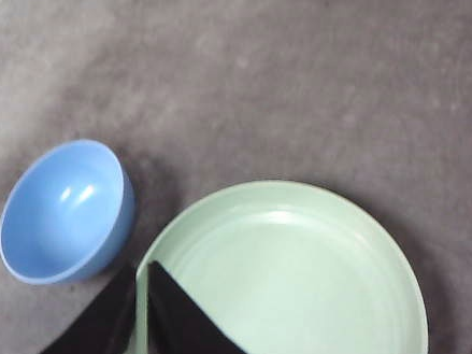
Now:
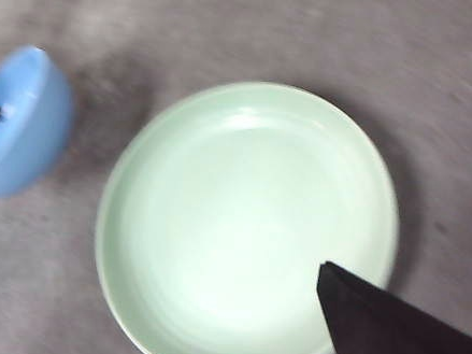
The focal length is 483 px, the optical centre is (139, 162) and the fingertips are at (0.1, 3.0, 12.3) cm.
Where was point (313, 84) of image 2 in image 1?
[347, 188]
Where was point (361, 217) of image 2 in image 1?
[394, 332]
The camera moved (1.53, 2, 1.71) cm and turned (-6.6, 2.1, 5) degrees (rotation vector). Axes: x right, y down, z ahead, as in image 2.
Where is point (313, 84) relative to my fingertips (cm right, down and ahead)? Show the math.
Same point in image 1: (347, 188)
Lens distortion: small
Without the rotation = (347, 188) rotated by (6.6, -2.1, -5) degrees = (326, 115)
Parallax in y = 115 − 84 = 31 px
Pixels from centre = 115 − 162 = -47 px
Depth = (focal length × move down − pixels from centre × move ahead) ÷ parallax = (483 × 2 − (-47) × 1.71) ÷ 31 = (966 − (-80.37)) ÷ 31 = 1046.37 ÷ 31 = 33.8 cm
Right of the camera = (x − centre x) × depth ÷ focal length = (313 − 139) × 33.8 ÷ 483 = 12.2 cm
Down from the camera = (y − centre y) × depth ÷ focal length = (84 − 162) × 33.8 ÷ 483 = -5.5 cm
From the fingertips = (right, down, depth) − fingertips = (12.2, -5.5, 33.8) − (0.1, 3.0, 12.3) = (12.1, -8.5, 21.5) cm
Between the fingers? no
